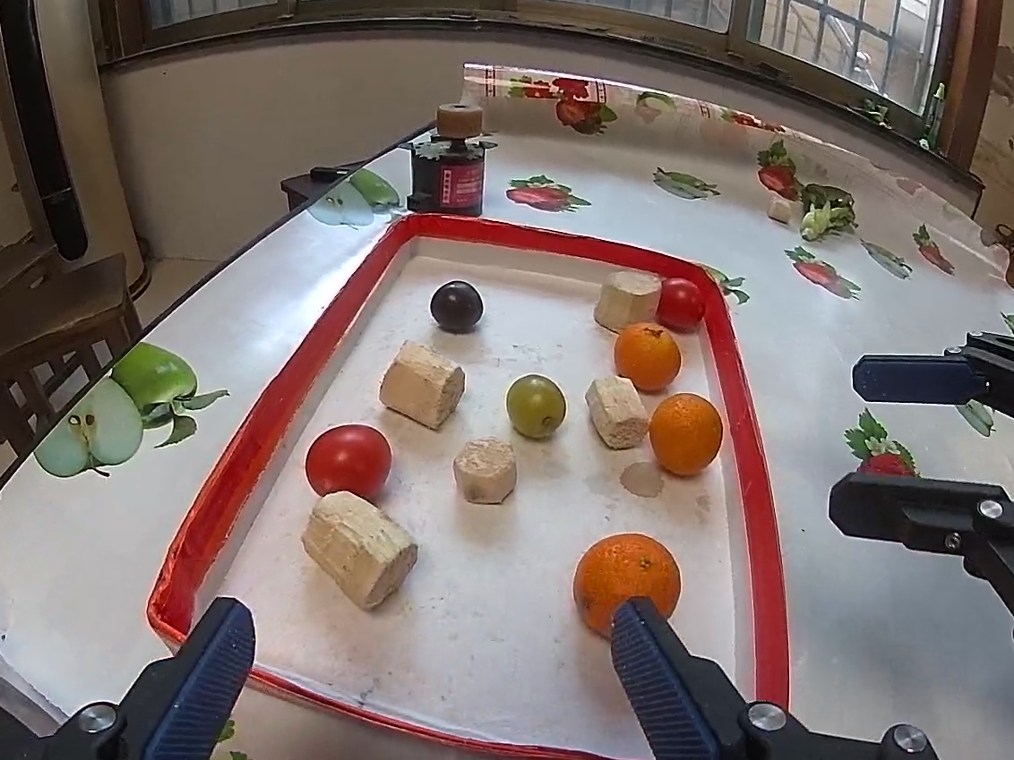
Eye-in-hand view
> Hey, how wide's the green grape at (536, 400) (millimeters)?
I'd estimate 26 mm.
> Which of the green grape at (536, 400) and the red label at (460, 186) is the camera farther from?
The red label sits farther back.
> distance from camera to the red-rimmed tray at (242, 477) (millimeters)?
It's about 206 mm away.
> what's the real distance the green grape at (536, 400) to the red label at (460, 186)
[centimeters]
Approximately 24.0 cm.
